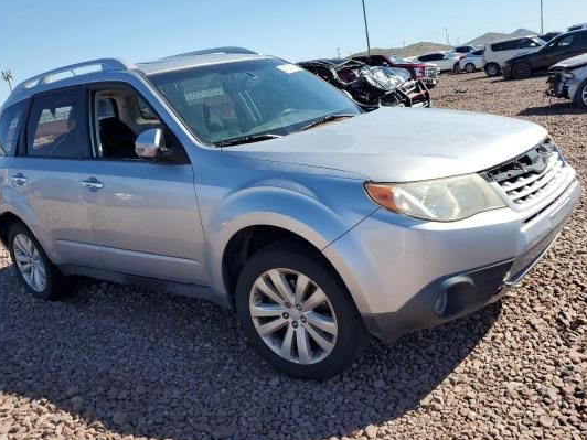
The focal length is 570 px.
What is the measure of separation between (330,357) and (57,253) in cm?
264

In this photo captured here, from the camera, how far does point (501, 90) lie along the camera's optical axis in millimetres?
17840

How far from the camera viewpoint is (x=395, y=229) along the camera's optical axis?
2.59m

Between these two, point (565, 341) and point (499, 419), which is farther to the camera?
point (565, 341)

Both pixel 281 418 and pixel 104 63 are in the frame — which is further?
pixel 104 63

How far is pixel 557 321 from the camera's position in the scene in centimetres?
333

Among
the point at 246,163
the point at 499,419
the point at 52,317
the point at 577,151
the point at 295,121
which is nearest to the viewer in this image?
the point at 499,419

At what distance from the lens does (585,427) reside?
2.47 meters

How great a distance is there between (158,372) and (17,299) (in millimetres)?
2417

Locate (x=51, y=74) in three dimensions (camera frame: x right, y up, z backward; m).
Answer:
(-1.96, 1.18, -4.59)

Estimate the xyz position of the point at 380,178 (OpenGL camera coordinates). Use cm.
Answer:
(41, 20, -267)

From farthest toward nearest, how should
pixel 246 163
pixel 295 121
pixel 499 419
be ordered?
1. pixel 295 121
2. pixel 246 163
3. pixel 499 419

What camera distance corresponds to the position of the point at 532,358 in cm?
302

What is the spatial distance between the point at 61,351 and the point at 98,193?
3.82 feet

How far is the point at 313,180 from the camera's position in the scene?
2.83m

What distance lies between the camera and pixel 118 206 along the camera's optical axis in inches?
148

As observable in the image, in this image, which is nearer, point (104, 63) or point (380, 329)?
point (380, 329)

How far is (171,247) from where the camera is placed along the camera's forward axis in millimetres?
3536

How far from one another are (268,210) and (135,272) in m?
1.46

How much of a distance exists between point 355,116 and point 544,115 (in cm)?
863

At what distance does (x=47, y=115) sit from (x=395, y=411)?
3.49 meters

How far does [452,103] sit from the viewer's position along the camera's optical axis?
53.5ft

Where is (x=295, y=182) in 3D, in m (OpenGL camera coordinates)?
(0.01, 0.19, -2.88)
